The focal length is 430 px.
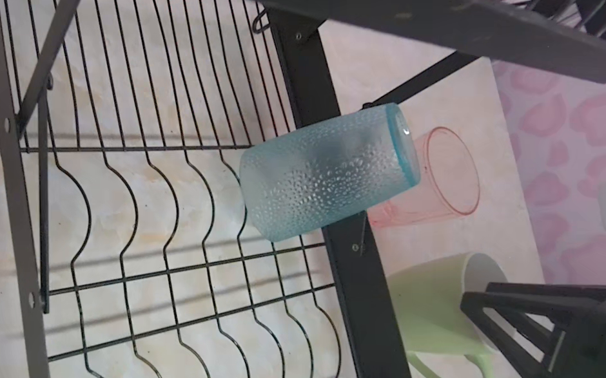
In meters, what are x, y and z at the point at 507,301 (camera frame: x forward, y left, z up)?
(0.353, -0.134, -0.076)

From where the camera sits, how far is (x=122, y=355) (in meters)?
0.270

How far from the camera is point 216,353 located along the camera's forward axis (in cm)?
32.5

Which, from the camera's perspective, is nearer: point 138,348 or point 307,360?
point 138,348

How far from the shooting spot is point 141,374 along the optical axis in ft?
0.905

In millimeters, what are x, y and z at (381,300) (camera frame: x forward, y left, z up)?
(391, -60, -89)

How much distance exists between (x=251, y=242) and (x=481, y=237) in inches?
16.16

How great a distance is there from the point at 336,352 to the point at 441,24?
1.075ft

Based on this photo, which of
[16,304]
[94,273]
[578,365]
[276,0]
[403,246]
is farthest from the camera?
[403,246]

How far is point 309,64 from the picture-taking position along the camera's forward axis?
0.430 meters

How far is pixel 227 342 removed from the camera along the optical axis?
1.098 feet

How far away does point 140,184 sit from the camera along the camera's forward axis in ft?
1.042

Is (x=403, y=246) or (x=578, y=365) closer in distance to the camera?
(x=578, y=365)

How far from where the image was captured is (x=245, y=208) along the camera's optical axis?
38.4 centimetres

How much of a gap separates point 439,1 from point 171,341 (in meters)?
0.255

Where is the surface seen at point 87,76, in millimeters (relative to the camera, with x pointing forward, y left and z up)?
(312, 165, 83)

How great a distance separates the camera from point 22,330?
231mm

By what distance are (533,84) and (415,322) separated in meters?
0.607

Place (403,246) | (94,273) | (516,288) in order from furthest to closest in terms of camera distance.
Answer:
1. (403,246)
2. (516,288)
3. (94,273)

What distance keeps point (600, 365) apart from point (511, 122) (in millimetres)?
670

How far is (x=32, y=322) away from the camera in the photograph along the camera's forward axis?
0.677ft

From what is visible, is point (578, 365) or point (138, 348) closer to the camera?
point (138, 348)

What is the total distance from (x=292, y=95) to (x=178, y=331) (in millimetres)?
242
